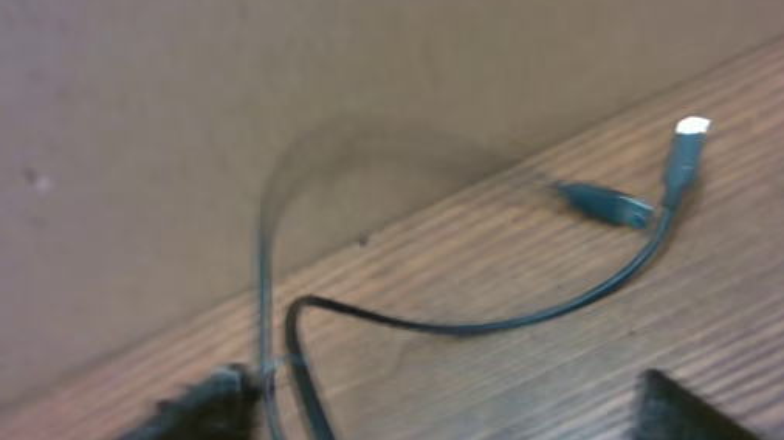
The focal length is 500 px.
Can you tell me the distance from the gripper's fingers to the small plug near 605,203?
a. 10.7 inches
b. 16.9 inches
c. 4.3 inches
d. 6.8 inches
d.
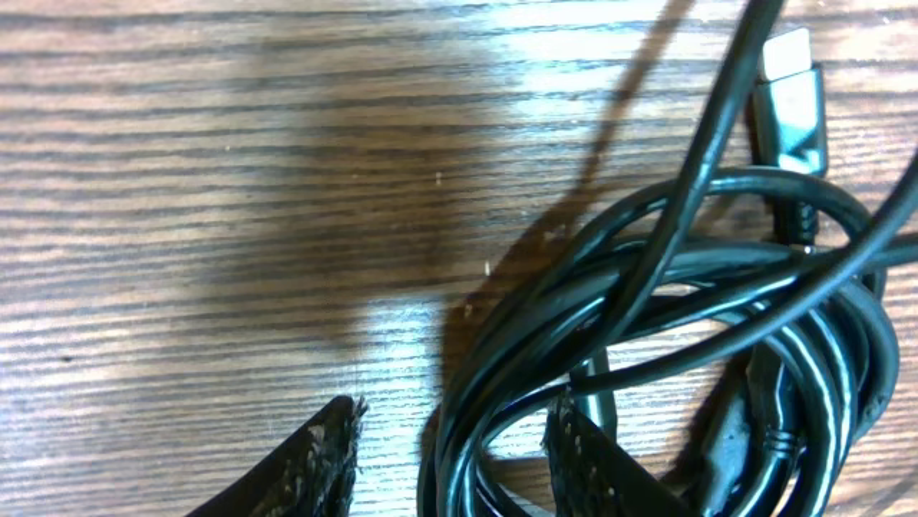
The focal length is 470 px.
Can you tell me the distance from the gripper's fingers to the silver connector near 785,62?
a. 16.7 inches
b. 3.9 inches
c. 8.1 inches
b.
